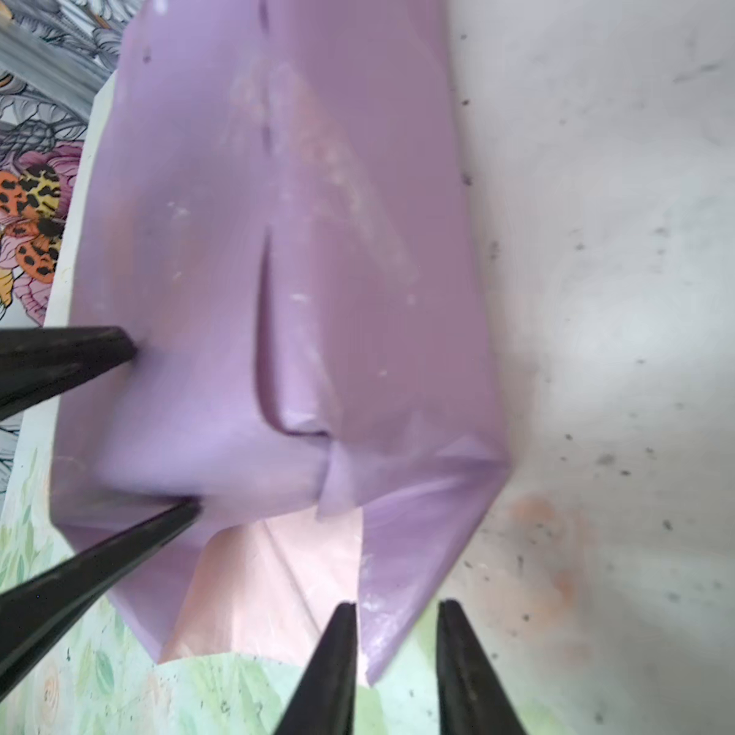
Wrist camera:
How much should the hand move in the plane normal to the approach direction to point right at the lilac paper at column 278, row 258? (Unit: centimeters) You'd move 2.1 cm to the left and 7.3 cm up.
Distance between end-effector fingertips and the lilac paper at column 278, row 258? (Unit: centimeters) About 7.8 cm from the lilac paper at column 278, row 258.
